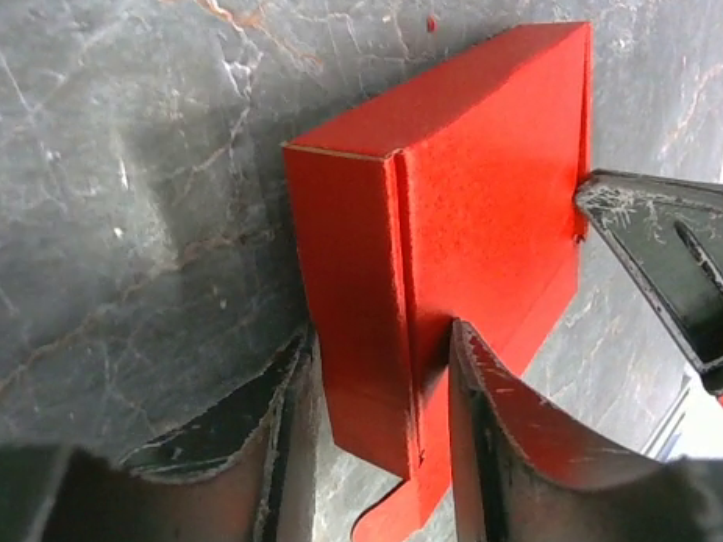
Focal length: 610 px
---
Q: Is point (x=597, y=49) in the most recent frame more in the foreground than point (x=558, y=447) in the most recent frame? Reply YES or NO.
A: NO
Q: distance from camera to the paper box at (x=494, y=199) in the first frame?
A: about 152 millimeters
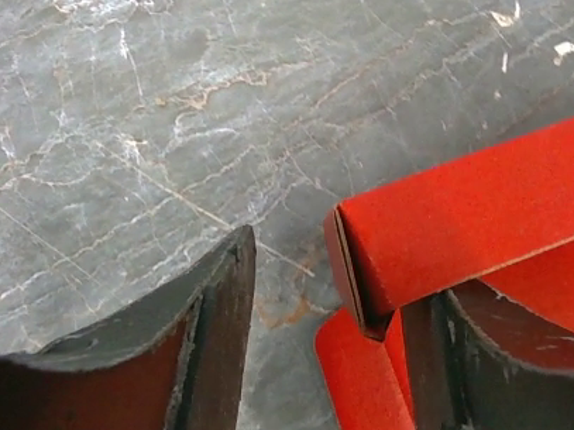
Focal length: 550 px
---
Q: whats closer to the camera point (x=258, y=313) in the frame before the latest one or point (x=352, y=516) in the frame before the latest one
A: point (x=258, y=313) in the frame before the latest one
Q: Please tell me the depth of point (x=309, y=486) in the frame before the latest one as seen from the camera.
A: about 126 millimeters
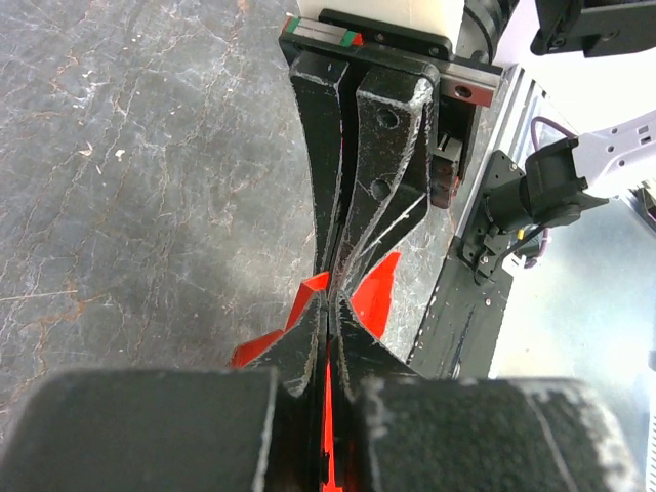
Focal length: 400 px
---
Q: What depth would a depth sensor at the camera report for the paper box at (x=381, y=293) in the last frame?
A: about 299 millimeters
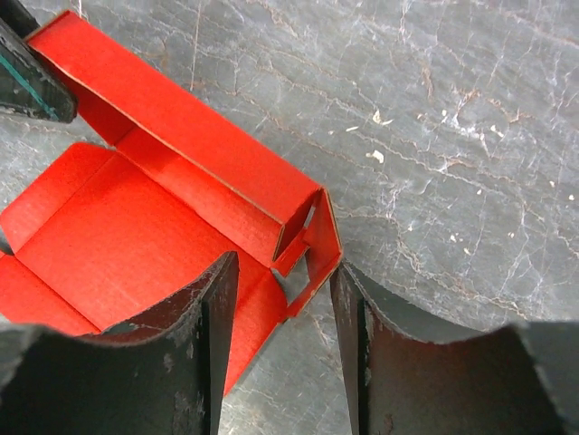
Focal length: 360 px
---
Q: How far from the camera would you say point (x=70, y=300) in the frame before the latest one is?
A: about 305 millimeters
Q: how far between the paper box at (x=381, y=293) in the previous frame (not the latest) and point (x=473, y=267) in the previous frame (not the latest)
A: about 259 millimeters
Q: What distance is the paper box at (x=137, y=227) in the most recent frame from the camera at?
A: about 200 millimeters
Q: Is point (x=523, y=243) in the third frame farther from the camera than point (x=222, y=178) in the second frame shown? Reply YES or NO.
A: YES
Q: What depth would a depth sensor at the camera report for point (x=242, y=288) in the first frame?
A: about 135 millimeters
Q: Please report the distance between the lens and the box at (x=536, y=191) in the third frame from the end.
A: about 108 millimeters
